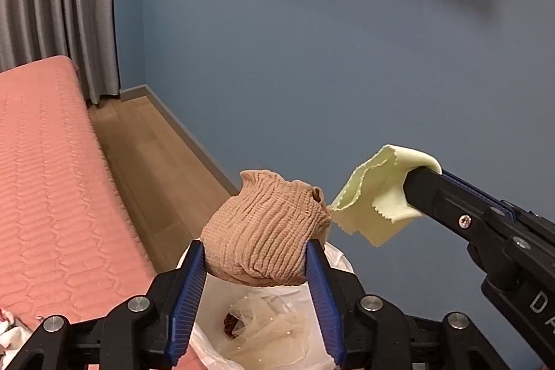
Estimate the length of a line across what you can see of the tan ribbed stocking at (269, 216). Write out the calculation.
True size ≈ 4.6 cm
Opposite edges: (248, 285), (282, 178)
Size in pixels = sqrt((282 - 248)^2 + (285 - 178)^2) = 112 px
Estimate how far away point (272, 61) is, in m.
0.74
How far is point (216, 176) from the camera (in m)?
1.21
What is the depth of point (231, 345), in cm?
46.0
